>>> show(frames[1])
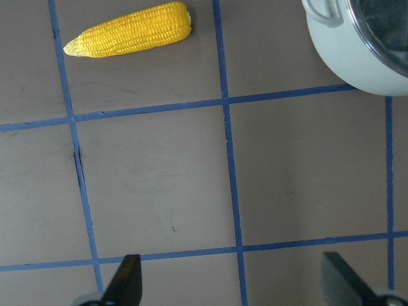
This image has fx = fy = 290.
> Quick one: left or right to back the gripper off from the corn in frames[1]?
right
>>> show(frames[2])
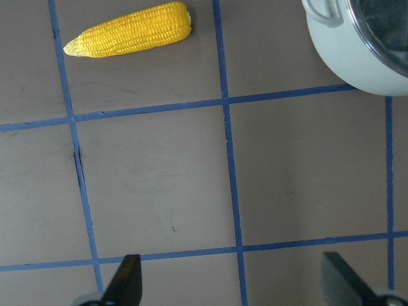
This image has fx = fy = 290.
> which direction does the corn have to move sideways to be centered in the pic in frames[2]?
right
